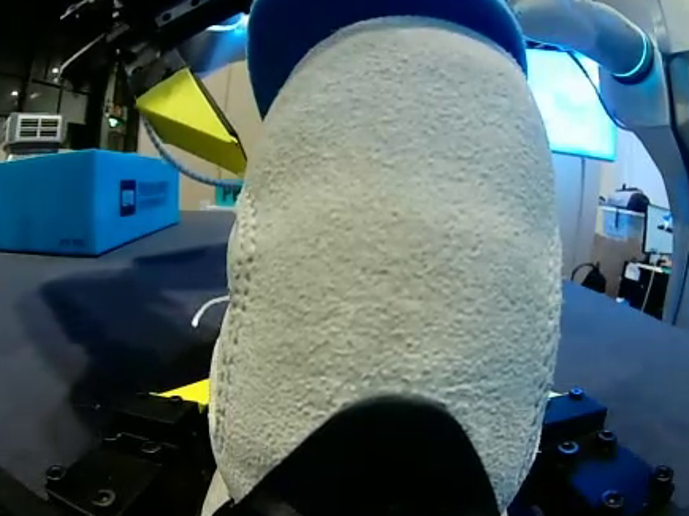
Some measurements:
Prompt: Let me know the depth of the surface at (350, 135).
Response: Depth: 0.053 meters.

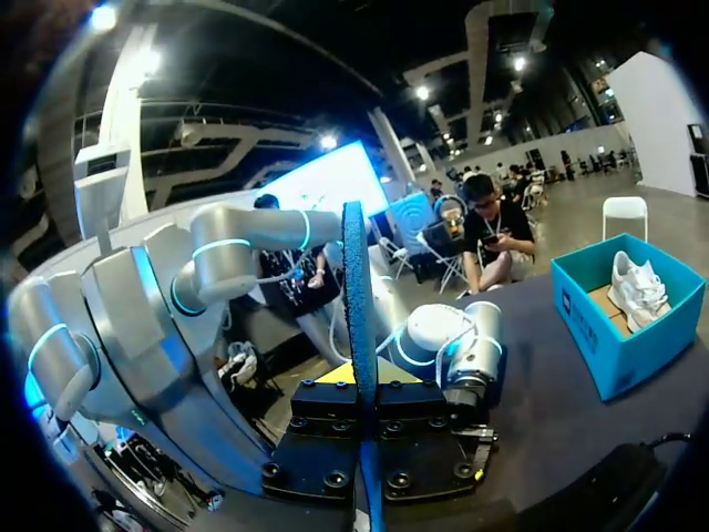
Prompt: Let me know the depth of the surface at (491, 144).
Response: Depth: 5.324 meters.

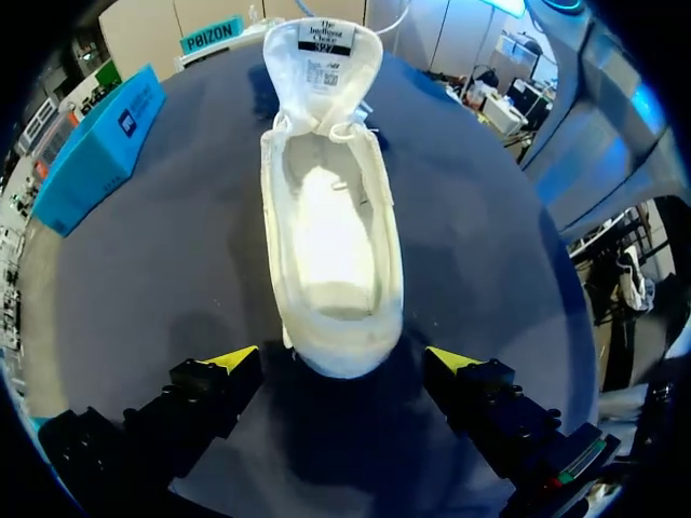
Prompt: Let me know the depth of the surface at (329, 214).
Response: Depth: 0.185 meters.

